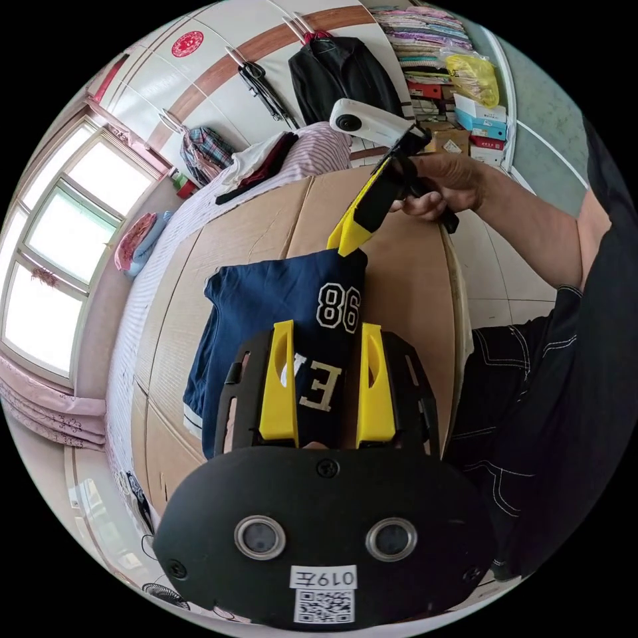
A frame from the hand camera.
1. Is pixel (273, 425) set back farther from the camera than pixel (409, 201)? (yes/no)
no
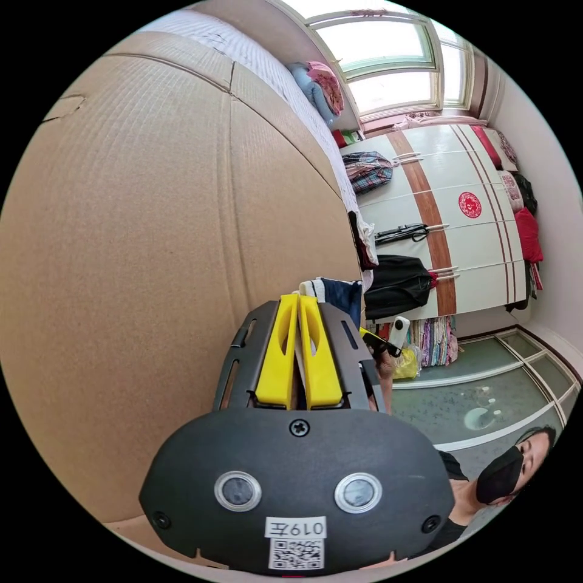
2. Is pixel (392, 156) set back farther from the camera than pixel (297, 166)? (yes/no)
yes
